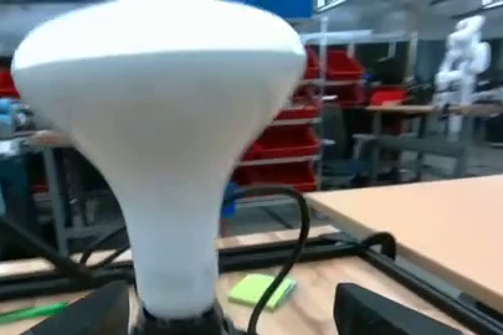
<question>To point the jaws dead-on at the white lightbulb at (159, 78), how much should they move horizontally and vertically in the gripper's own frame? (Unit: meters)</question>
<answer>You'd move 0.022 m left and 0.054 m up.</answer>
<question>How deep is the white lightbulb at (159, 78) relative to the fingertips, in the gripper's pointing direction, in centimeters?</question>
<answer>3.8 cm ahead.</answer>
